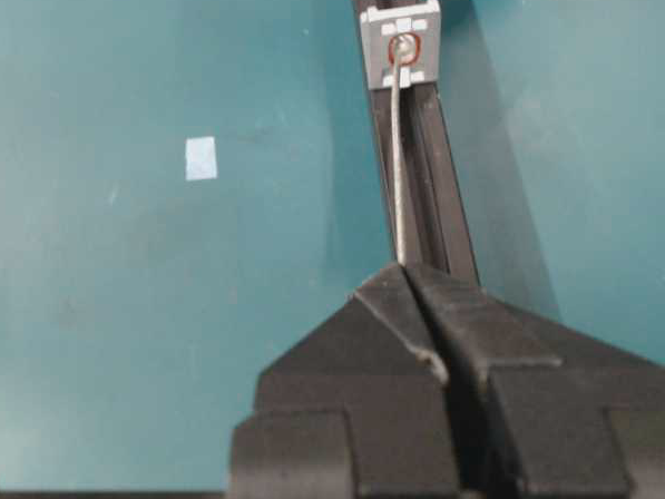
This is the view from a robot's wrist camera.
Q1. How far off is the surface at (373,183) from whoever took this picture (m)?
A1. 0.242 m

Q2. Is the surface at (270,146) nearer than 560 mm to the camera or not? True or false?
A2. True

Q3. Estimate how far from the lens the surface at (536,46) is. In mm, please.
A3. 265 mm

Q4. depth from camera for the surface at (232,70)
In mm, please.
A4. 272 mm

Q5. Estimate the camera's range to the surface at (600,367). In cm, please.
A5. 8.6 cm

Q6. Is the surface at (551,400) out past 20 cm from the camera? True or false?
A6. False

